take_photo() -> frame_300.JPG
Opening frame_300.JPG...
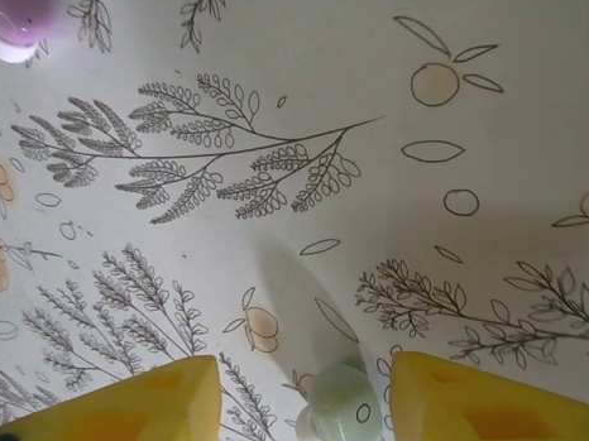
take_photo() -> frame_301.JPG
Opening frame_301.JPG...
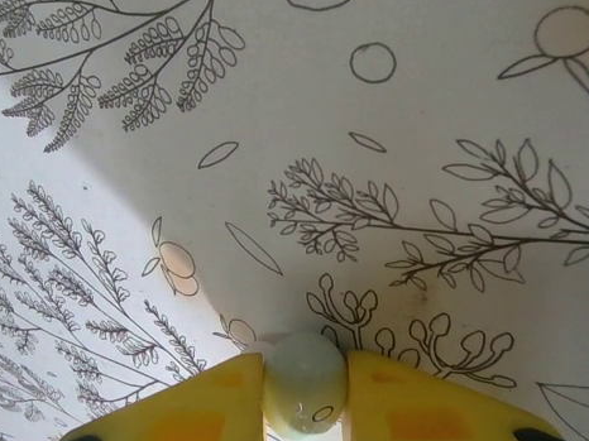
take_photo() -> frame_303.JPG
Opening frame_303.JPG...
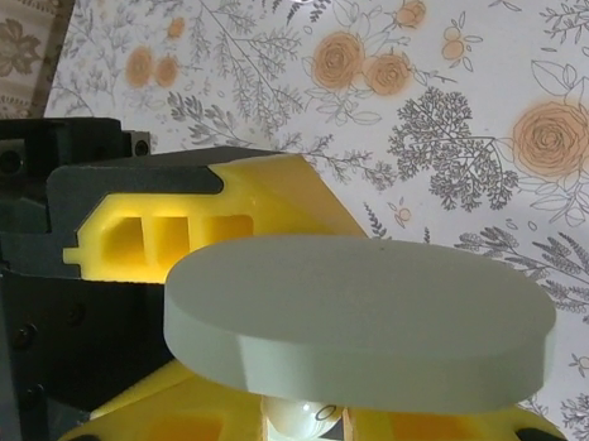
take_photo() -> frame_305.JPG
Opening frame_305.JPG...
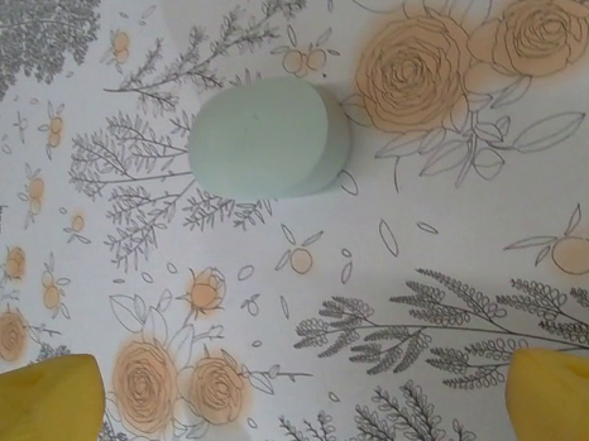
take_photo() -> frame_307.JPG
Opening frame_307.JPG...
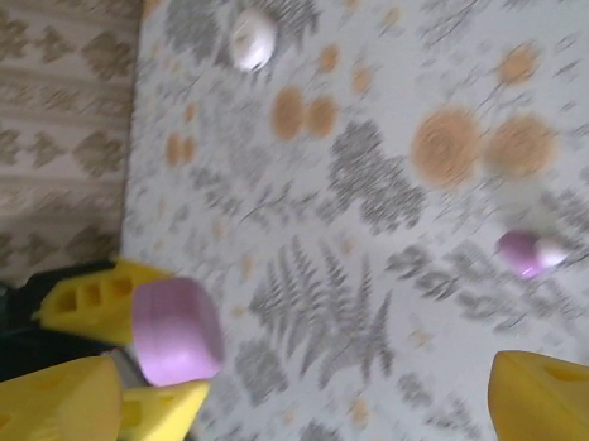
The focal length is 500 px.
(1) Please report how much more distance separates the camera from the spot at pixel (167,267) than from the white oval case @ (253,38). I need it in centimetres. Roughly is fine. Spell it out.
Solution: Eighteen centimetres
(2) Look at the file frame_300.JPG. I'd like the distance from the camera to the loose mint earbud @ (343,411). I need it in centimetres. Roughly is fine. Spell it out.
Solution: Eleven centimetres
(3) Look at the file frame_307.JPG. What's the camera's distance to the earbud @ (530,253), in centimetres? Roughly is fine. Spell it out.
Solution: Twenty-one centimetres
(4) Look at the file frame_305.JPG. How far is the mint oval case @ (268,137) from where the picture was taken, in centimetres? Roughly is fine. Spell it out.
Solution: Seventeen centimetres
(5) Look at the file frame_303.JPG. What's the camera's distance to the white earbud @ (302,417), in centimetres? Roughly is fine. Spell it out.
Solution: Ten centimetres
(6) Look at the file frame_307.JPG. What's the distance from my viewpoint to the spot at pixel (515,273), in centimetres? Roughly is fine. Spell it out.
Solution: Twenty-three centimetres
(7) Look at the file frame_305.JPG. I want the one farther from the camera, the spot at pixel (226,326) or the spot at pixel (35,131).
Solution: The spot at pixel (35,131)
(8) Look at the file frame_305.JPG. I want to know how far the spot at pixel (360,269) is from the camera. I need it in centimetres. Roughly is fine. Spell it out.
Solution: Seventeen centimetres
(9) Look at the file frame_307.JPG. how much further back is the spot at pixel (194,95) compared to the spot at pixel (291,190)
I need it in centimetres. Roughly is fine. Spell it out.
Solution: Thirteen centimetres
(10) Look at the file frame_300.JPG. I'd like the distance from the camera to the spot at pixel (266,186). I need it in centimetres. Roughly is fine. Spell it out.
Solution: Eleven centimetres
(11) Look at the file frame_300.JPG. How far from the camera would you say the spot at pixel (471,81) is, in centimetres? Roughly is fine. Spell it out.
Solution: Eight centimetres
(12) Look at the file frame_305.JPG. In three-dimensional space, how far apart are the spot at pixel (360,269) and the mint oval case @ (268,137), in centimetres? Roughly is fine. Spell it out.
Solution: Six centimetres
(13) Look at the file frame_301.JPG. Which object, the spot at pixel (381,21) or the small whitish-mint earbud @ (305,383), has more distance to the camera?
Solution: The small whitish-mint earbud @ (305,383)
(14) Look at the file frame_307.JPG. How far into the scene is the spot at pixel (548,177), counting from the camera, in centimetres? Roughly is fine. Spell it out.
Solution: Twenty-one centimetres
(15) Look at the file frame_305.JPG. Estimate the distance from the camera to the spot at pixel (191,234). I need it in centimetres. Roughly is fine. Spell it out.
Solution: Twenty-one centimetres
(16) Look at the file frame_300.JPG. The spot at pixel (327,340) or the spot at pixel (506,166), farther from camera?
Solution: The spot at pixel (327,340)
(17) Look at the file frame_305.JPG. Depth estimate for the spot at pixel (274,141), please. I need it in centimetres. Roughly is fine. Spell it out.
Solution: Sixteen centimetres
